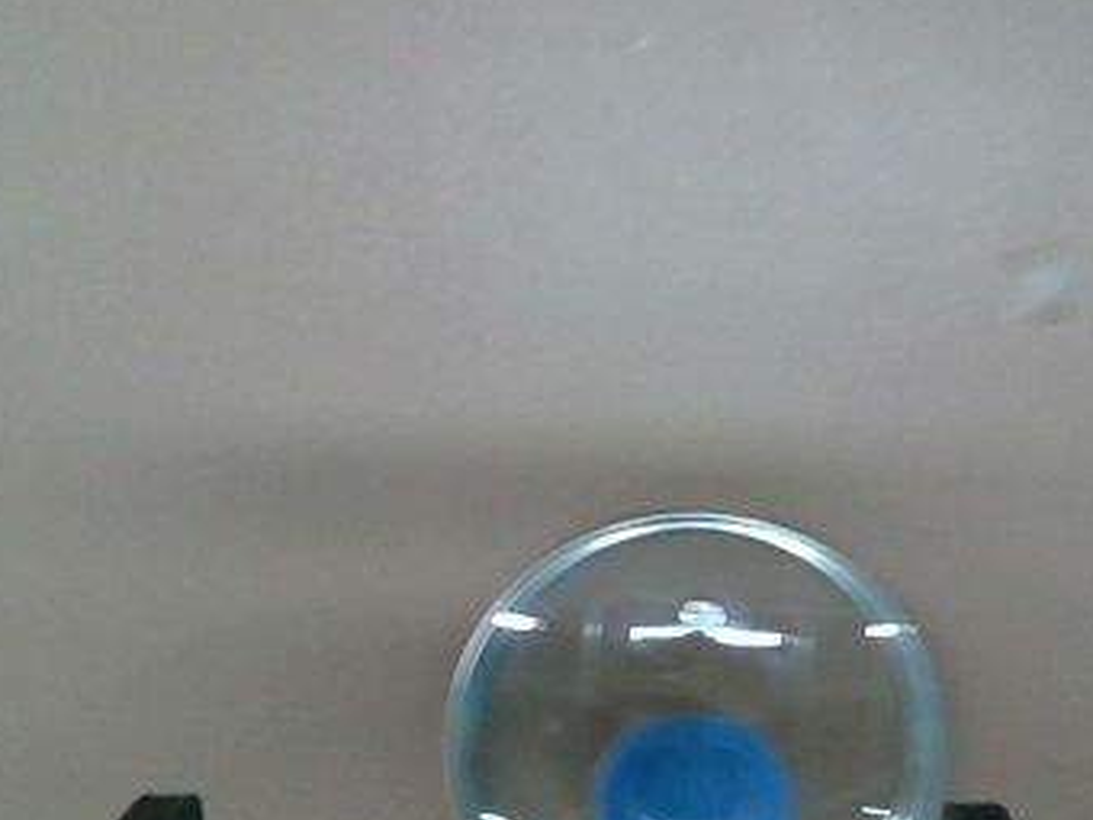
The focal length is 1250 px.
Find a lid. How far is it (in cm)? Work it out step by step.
Position in the image: (695, 747)
Edge pixels: (448, 750), (940, 750)
Span in the image = 940 - 448 = 492 px
Physical span ≈ 17.7 cm
Distance = focal length · physical span / span in the image = 1250 · 17.7 / 492 = 45.0 cm
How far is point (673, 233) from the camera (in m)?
0.43
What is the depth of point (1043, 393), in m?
0.44
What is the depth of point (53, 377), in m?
0.44
